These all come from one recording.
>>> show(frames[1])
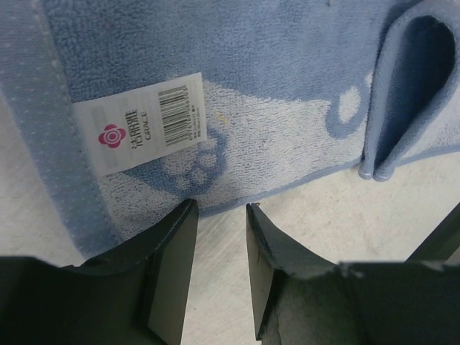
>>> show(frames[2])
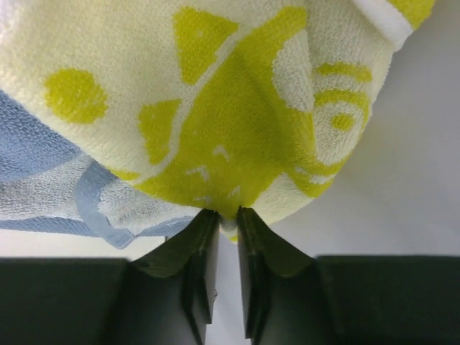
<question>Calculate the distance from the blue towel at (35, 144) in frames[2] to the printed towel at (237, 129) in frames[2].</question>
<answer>7.4 cm.</answer>
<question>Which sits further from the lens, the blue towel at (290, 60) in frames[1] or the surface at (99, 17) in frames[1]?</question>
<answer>The blue towel at (290, 60) in frames[1].</answer>
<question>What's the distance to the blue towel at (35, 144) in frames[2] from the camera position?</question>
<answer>10.1 cm.</answer>
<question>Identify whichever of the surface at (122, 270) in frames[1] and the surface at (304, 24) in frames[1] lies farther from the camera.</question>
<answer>The surface at (304, 24) in frames[1].</answer>
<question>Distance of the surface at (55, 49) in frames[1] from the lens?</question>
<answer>9.5 cm.</answer>
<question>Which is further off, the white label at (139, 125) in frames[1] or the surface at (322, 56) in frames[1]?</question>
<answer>The surface at (322, 56) in frames[1].</answer>
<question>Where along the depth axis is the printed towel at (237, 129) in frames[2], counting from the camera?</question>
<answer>11.3 cm.</answer>
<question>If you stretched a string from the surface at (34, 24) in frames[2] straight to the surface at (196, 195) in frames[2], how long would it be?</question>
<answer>8.2 cm.</answer>
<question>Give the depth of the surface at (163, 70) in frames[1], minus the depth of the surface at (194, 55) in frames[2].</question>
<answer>3.0 cm.</answer>
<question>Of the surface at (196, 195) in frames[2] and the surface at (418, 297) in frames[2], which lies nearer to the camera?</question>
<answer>The surface at (418, 297) in frames[2].</answer>
